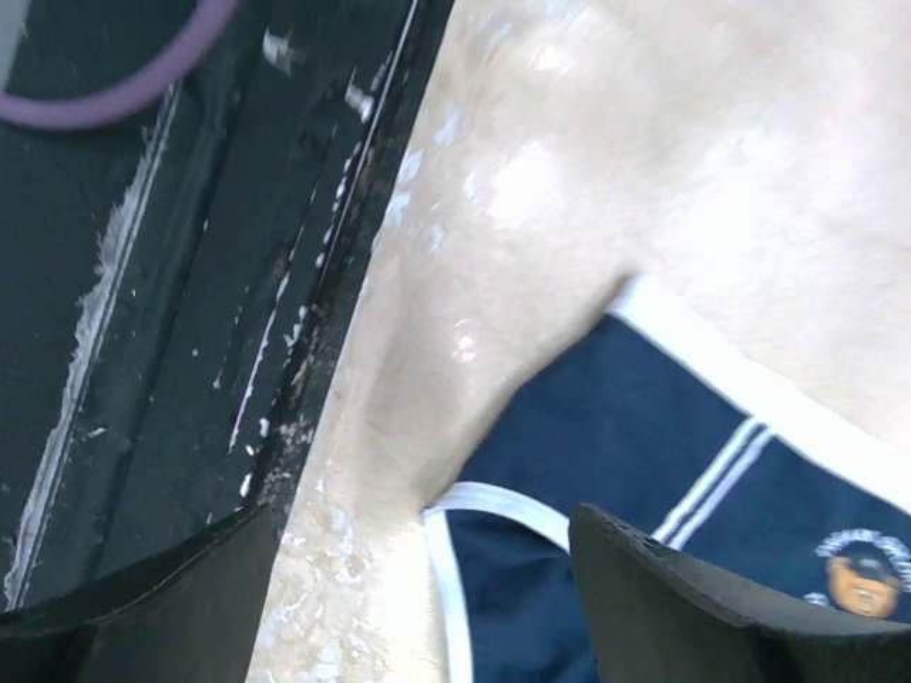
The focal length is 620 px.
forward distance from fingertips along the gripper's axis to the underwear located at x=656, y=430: 52 mm
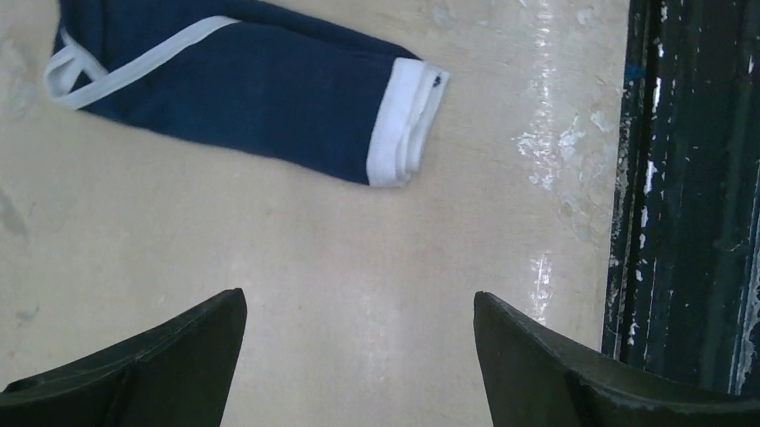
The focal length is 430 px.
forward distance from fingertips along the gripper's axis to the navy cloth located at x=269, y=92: 124 mm
